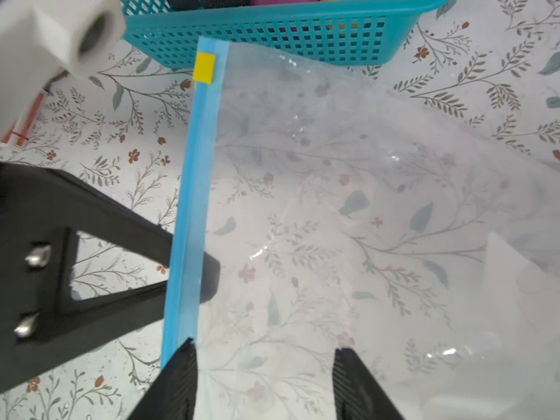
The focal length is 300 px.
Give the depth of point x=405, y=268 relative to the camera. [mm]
I'd estimate 274 mm.
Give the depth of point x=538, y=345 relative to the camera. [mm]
I'd estimate 245 mm.
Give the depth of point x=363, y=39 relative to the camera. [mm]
I'd estimate 272 mm.
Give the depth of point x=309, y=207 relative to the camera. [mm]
I'd estimate 302 mm.
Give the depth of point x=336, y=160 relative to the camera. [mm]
I'd estimate 308 mm.
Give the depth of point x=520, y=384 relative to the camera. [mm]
I'd estimate 242 mm.
